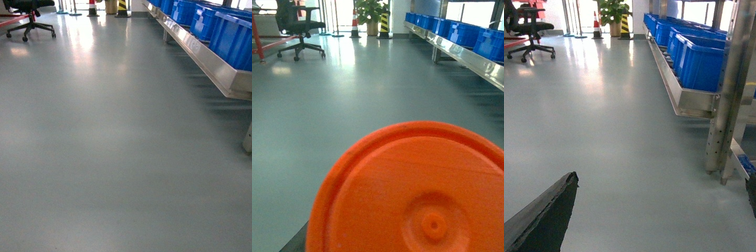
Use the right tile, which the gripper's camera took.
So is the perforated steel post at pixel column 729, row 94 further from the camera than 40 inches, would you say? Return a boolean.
False
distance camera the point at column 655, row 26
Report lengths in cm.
About 195.0 centimeters.
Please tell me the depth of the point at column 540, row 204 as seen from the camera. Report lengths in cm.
Close to 7.6 centimeters.
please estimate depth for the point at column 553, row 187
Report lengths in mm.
87 millimeters.
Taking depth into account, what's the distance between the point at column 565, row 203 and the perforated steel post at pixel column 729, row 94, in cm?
That's roughly 73.5 centimeters.
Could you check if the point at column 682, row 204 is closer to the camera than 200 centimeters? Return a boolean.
True
